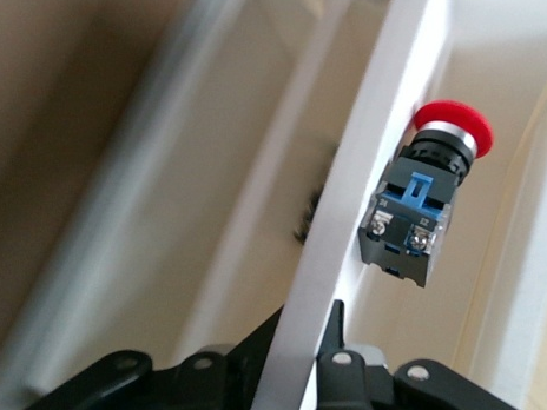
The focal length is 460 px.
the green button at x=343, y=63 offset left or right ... can't see any green button
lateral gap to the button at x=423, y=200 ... 4.1 cm right
